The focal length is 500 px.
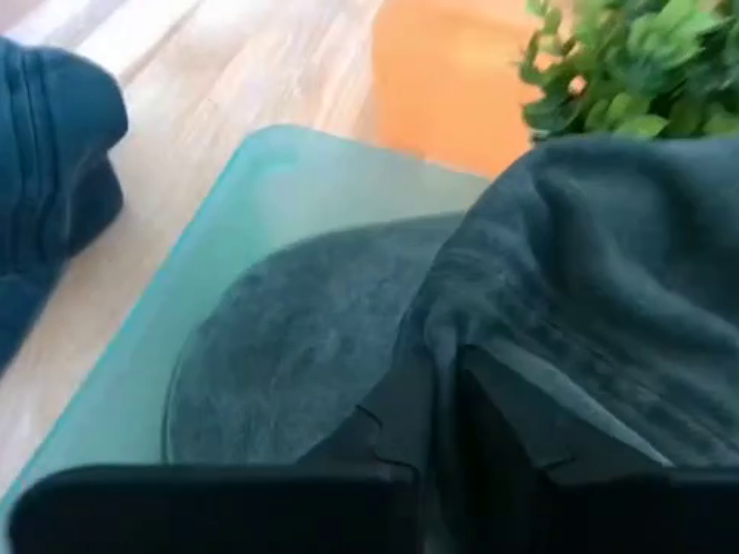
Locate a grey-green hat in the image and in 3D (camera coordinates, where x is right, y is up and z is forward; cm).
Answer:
(668,263), at (7.0, 0.3, 11.1)

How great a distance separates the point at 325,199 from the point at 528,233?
0.587 feet

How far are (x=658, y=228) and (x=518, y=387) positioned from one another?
0.06 metres

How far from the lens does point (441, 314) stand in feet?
0.34

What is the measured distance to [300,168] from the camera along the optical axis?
0.29m

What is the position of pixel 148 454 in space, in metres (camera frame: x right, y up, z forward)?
(-0.085, -0.068, 0.193)

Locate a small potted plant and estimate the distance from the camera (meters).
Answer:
[699,62], 0.149 meters

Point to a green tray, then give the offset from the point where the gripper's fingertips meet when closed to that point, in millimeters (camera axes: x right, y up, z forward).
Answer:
(245, 183), offset (-84, 71, 171)

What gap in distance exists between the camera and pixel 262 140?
0.30 meters

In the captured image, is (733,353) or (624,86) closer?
(733,353)

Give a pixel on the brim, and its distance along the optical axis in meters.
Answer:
[268, 362], 0.140 meters

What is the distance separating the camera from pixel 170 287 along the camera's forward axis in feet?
0.79

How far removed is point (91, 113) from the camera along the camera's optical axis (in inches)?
7.86

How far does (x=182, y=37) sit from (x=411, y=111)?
17.3 centimetres

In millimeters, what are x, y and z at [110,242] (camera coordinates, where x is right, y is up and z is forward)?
(-129, 17, 253)

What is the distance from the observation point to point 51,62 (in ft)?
0.63

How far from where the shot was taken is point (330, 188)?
28.2 centimetres

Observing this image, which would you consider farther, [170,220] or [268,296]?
[170,220]

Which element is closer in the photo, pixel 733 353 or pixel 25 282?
pixel 733 353

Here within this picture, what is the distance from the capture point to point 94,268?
9.58 inches

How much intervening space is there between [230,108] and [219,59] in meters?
0.05
